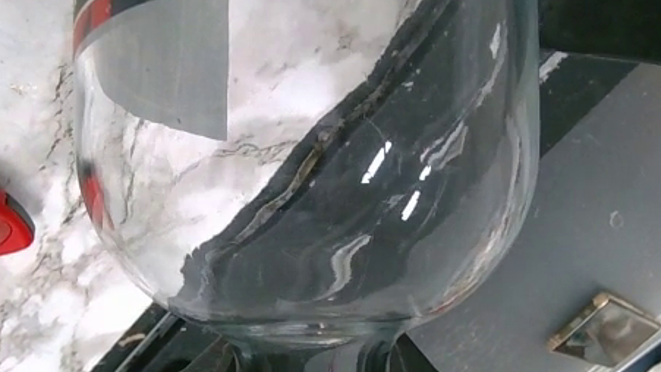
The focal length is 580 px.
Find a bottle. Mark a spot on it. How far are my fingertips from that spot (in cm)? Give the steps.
Where the fingertips would meet: pixel (317, 339), depth ≈ 14.9 cm
Bottle: pixel (307, 79), depth ≈ 8.7 cm
Forward = object depth - fingertip depth = 8.7 - 14.9 = -6.2 cm
Right of the fingertips ≈ 0.1 cm
Down from the fingertips ≈ -4.7 cm
Straight-line distance = sqrt(forward^2 + right^2 + down^2) = sqrt((-6.2)^2 + 0.1^2 + (-4.7)^2) = 7.8 cm
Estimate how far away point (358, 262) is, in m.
0.100
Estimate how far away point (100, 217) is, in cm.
10.1
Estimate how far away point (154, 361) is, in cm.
35.3
